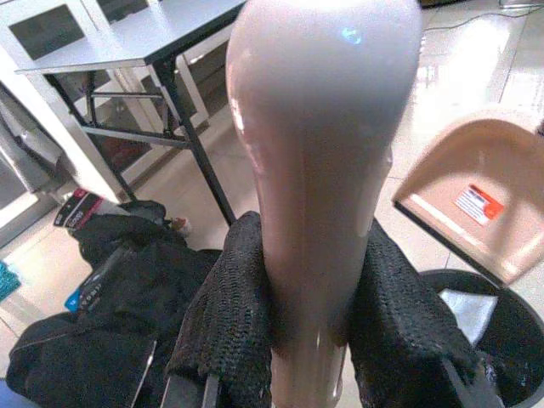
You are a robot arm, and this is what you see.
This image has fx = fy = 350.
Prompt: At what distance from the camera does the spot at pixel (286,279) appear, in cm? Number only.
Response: 6.4

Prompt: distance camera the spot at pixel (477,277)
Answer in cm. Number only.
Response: 55.3

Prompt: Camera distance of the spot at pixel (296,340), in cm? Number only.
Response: 7.3

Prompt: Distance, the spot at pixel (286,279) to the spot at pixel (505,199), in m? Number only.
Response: 0.622

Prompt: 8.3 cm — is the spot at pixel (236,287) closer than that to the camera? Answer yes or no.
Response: Yes

